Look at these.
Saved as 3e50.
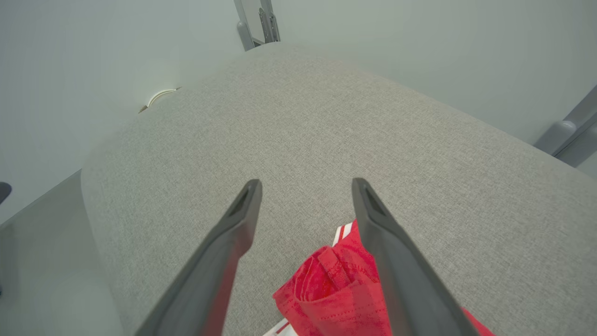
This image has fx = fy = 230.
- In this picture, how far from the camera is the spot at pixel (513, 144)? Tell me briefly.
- Depth: 27.6 centimetres.
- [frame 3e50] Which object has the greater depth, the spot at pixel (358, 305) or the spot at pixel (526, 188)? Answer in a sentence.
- The spot at pixel (526, 188) lies farther out.
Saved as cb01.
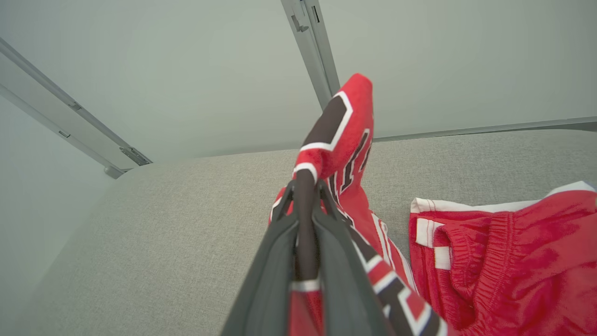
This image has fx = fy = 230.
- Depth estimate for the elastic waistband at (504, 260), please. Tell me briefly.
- 18.4 centimetres, roughly.
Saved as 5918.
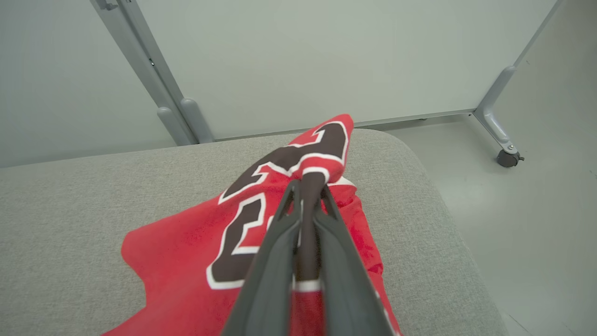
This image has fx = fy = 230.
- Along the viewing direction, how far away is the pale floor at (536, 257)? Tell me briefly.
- Maybe 50.6 centimetres.
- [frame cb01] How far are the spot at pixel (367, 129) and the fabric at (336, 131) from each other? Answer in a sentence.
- The distance is about 2.3 centimetres.
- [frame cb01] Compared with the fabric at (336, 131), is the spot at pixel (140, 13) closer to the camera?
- no
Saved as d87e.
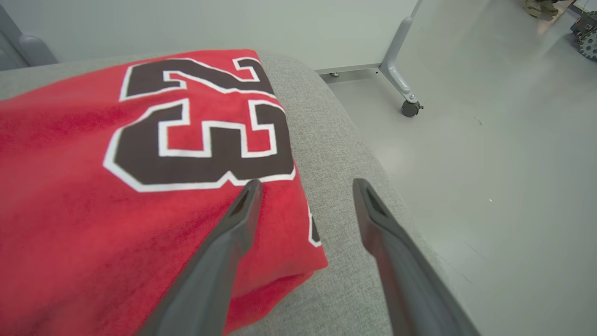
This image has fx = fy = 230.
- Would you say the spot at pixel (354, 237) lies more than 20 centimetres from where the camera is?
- no
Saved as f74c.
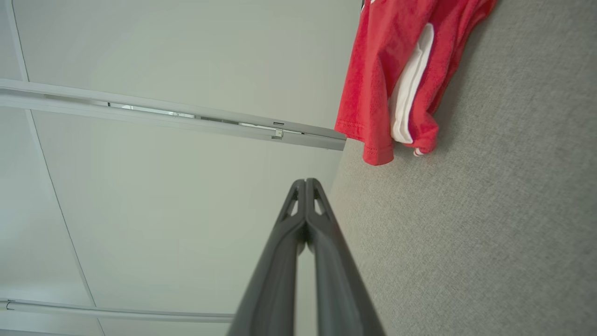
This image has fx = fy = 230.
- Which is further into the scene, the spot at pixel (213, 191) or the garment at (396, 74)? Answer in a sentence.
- It would be the spot at pixel (213, 191).
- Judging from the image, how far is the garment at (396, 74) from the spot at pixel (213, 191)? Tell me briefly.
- roughly 74.1 centimetres
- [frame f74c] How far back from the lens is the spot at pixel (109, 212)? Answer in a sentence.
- I'd estimate 79.2 centimetres.
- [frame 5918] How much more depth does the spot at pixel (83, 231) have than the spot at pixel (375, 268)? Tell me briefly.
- by 5.3 centimetres
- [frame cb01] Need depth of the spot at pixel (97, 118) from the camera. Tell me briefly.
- Somewhere near 93.3 centimetres.
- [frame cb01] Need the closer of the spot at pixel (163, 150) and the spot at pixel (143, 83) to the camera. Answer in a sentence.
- The spot at pixel (143, 83) is closest.
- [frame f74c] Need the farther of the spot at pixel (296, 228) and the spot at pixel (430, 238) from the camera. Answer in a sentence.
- The spot at pixel (430, 238) is the more distant one.
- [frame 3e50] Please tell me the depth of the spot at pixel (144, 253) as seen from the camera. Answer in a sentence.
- It's roughly 26.3 centimetres from the lens.
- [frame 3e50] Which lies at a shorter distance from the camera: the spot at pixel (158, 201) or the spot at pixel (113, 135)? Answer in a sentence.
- The spot at pixel (158, 201) is nearer.
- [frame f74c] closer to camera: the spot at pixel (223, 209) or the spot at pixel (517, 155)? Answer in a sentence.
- Pretty sure it's the spot at pixel (517, 155).
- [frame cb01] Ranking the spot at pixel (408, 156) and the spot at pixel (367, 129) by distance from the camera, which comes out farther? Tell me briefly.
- Probably the spot at pixel (408, 156).
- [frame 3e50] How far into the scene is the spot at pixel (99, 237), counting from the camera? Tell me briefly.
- Approximately 29.4 centimetres.
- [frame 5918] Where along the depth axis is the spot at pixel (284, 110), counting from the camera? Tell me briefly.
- Somewhere near 64.9 centimetres.
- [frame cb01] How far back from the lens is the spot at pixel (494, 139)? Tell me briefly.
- Approximately 30.2 centimetres.
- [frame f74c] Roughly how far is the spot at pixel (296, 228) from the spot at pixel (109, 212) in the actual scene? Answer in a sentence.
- The distance is about 99.0 centimetres.
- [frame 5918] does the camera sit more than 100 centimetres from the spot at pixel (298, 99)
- no
